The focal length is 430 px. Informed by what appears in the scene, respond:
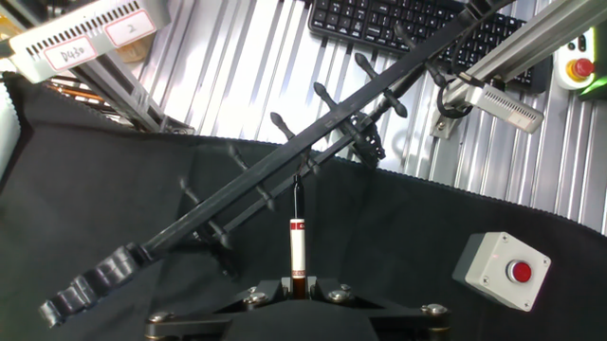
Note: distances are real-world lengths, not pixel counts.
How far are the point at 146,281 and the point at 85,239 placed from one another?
99 mm

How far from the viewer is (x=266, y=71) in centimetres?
64.3

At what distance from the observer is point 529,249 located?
545mm

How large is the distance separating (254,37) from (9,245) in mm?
439

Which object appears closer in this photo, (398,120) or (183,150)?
(183,150)

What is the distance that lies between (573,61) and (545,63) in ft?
0.122

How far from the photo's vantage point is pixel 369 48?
0.667 m

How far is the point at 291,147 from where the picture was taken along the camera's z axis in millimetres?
270

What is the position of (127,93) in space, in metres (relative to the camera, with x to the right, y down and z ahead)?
(-0.181, -0.074, 0.435)

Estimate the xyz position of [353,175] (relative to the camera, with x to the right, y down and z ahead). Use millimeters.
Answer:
(69, 13, 626)

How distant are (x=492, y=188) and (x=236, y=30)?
45.4 cm

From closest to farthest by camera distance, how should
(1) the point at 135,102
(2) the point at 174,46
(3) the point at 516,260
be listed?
(1) the point at 135,102, (3) the point at 516,260, (2) the point at 174,46

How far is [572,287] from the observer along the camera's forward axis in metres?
0.631

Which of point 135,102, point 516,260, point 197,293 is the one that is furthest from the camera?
point 197,293

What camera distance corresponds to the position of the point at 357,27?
64.8cm

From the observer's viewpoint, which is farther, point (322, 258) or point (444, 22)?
point (444, 22)

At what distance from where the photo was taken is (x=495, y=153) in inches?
25.92

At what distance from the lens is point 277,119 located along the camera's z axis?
274mm

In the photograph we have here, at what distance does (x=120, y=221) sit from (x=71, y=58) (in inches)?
15.41

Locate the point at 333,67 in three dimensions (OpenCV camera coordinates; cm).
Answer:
(4.1, -15.1, 65.5)

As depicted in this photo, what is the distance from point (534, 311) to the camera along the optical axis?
0.618 metres

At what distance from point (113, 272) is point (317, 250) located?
40.1cm
